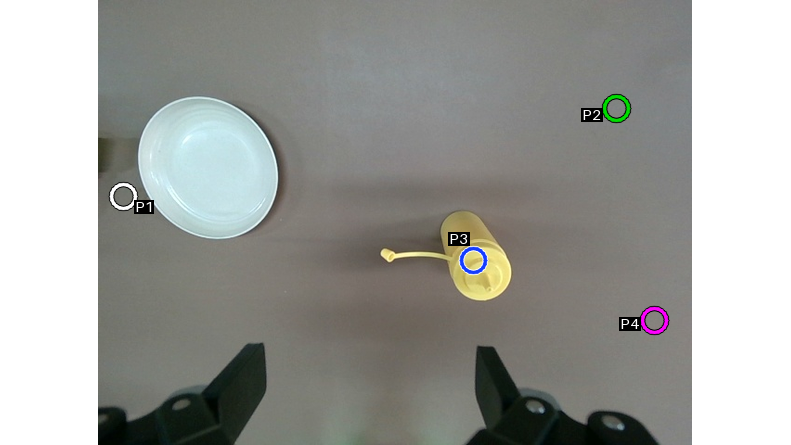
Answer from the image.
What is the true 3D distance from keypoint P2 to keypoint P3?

About 0.323 m, straight-line.

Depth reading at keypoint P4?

Keypoint P4 sits about 0.560 m away.

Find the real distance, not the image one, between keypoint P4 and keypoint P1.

Around 0.845 m, point to point.

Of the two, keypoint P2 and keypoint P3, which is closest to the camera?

Keypoint P3 is nearer the lens.

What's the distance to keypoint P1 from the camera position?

0.542 m or so.

